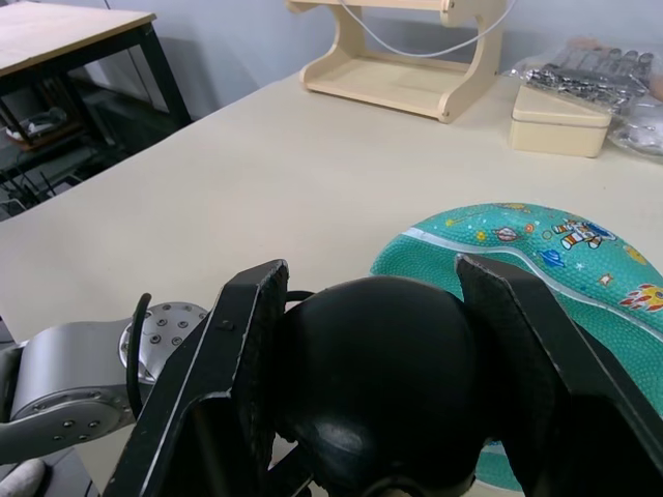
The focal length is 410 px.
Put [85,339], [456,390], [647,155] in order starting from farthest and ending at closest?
1. [647,155]
2. [85,339]
3. [456,390]

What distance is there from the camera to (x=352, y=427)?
0.062 m

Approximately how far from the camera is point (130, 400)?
213mm

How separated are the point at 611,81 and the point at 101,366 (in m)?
0.588

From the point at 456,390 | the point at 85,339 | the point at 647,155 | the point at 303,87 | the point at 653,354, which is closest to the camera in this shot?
the point at 456,390

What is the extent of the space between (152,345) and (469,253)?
7.58 inches

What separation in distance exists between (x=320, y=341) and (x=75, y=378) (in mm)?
201

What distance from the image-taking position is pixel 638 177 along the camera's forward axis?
43.7cm

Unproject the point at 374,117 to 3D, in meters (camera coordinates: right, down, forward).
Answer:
(0.066, -0.198, 0.626)

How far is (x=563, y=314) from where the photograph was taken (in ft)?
0.212

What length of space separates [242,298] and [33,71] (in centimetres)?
137.2

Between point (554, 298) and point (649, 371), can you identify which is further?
point (649, 371)

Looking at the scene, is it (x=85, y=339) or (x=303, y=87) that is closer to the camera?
(x=85, y=339)

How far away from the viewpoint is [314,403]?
0.066 meters

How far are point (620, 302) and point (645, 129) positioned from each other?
378 mm

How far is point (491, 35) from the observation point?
22.87 inches

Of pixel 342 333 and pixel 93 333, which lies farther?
pixel 93 333

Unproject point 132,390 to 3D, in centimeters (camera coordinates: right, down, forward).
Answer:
(-10.6, 7.7, 21.1)

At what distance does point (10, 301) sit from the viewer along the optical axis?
452 millimetres

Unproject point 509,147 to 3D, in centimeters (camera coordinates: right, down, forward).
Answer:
(22.6, -12.5, 51.4)

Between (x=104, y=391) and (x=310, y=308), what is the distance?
18.8 cm

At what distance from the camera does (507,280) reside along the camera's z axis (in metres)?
0.072

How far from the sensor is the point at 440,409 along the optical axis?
64mm
